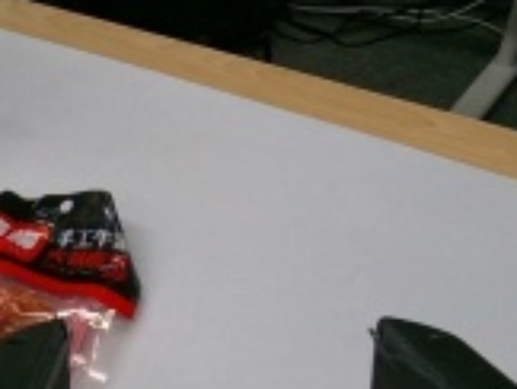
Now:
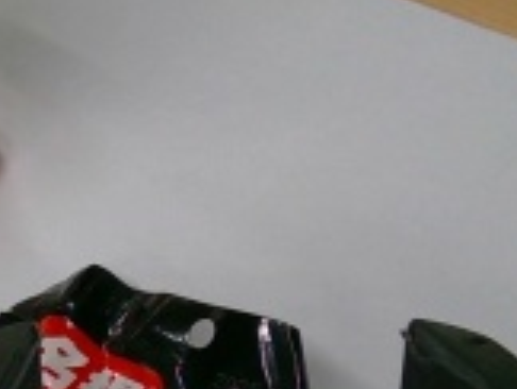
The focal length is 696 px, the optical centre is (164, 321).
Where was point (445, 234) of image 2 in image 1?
[176, 169]
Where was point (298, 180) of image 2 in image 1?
[103, 155]
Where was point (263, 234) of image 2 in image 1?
[88, 179]
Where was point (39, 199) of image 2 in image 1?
out of view
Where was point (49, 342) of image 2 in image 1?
out of view
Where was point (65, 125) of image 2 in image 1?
out of view
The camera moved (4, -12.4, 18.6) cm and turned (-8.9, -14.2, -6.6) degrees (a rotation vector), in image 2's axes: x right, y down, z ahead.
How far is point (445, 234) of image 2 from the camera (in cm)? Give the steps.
Match in image 1: (176, 169)
Lens distortion: small
With the camera's turn undone = (176, 169) rotated by (8.9, 14.2, 6.6) degrees = (384, 55)
Parallax in y = 55 − 234 = -179 px
Pixels from centre = 55 − 321 = -266 px
Depth = (focal length × move down − pixels from centre × move ahead) / parallax = (696 × (-12.4) − (-266) × 18.6) / (-179) = (-8630.4 − (-4947.6)) / (-179) = -3682.8 / (-179) = 20.6 cm
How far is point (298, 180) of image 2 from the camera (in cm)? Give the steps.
Match in image 1: (103, 155)
Lens distortion: small
With the camera's turn undone = (103, 155) rotated by (8.9, 14.2, 6.6) degrees = (305, 36)
Parallax in y = 36 − 180 = -144 px
Pixels from centre = 36 − 321 = -285 px
Depth = (focal length × move down − pixels from centre × move ahead) / parallax = (696 × (-12.4) − (-285) × 18.6) / (-144) = (-8630.4 − (-5301)) / (-144) = -3329.4 / (-144) = 23.1 cm
